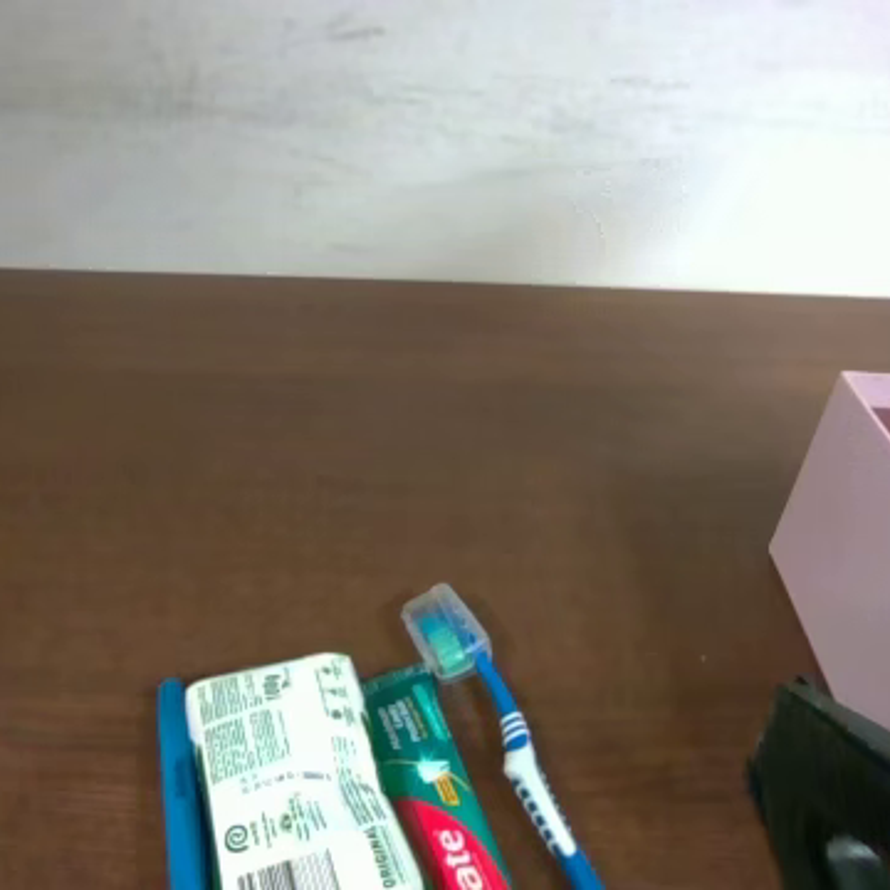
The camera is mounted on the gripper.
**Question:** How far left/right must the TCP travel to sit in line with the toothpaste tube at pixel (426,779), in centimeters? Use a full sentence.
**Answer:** The TCP must translate sideways to align with the toothpaste tube at pixel (426,779), by 1.6 cm right.

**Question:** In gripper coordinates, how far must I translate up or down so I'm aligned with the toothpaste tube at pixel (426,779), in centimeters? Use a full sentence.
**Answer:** The gripper's vertical error to the toothpaste tube at pixel (426,779), expressed in its own frame, is 12.9 cm down.

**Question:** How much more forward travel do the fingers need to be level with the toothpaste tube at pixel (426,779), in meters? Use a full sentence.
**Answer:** Moving straight along its axis, the tool tip reaches the level of the toothpaste tube at pixel (426,779) after 0.107 m.

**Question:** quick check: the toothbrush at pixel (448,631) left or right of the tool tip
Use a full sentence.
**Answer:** To center on the toothbrush at pixel (448,631), the arm must translate right.

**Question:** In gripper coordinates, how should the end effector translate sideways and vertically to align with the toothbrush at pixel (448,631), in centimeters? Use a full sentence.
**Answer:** To center the toothbrush at pixel (448,631) on the tool axis, the gripper moves 2.8 cm right and 12.4 cm down.

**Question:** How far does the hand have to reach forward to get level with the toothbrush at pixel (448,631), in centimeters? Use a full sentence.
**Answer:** The remaining forward travel before the fingers are even with the toothbrush at pixel (448,631) is 17.2 cm.

